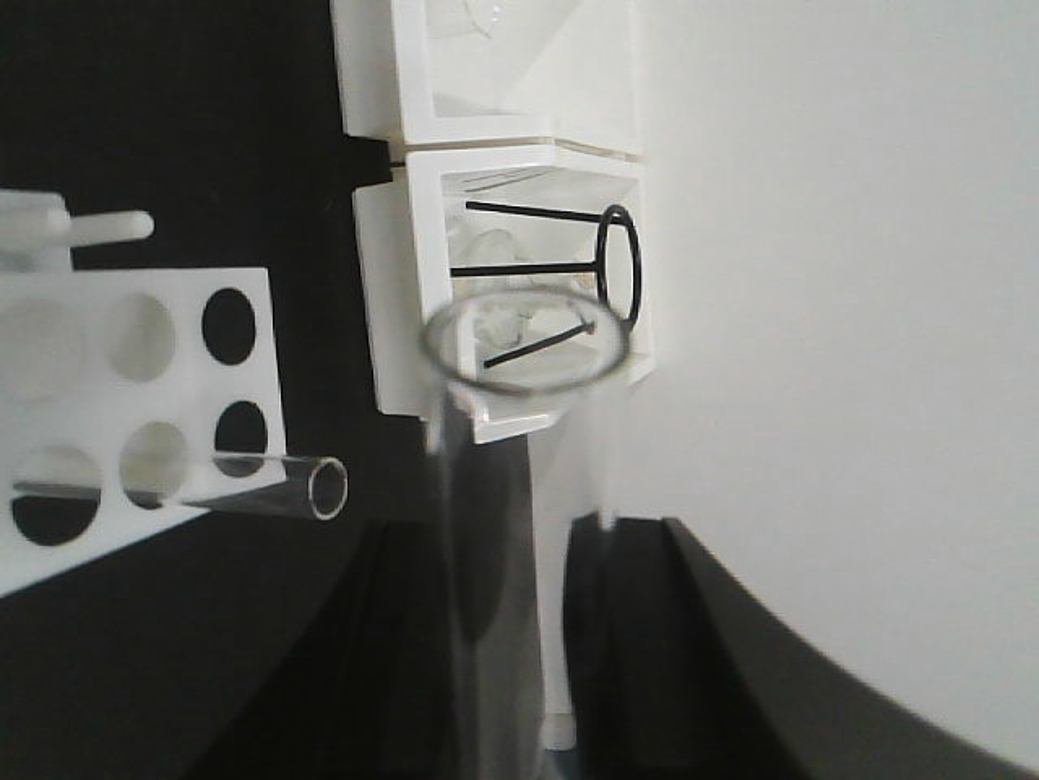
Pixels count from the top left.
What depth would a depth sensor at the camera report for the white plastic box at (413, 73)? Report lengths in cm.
Maybe 40.5 centimetres.
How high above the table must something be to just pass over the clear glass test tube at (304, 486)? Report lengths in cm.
It reaches 11.5 centimetres.
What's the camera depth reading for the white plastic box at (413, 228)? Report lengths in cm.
It's roughly 41.7 centimetres from the lens.
